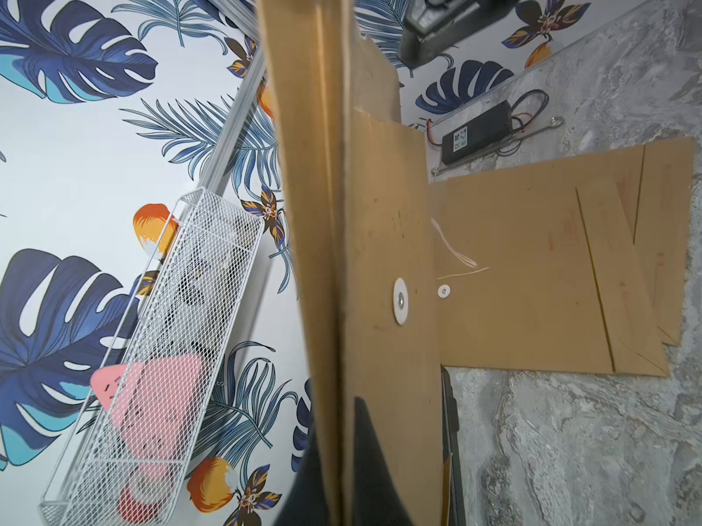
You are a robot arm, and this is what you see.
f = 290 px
Need to know if the black power brick is further from the camera than the surface at (467, 303). Not visible? Then just say absent.
=> Yes.
The surface at (614, 455) from the surface at (230, 388), distance?
=> It's about 21.1 inches.
What distance is the surface at (591, 448) from the camera at?
=> 13.2 inches from the camera.
Point to the metal spanner. Not visible? Then just say absent.
=> (543, 126)
